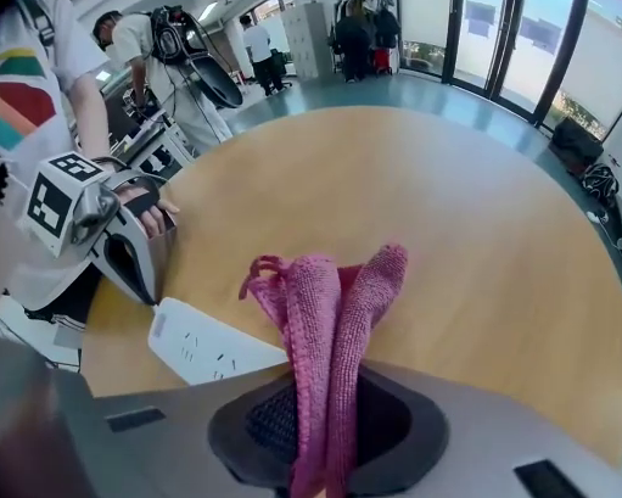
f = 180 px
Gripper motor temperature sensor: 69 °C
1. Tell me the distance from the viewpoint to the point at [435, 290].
16 cm
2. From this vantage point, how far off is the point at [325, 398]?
7 cm
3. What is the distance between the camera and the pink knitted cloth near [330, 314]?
9 cm
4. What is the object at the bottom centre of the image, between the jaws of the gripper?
It is a piece of pink textured cloth.
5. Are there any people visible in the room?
Yes, there are people visible in the room.
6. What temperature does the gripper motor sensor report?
69 °C
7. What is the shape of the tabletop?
Round
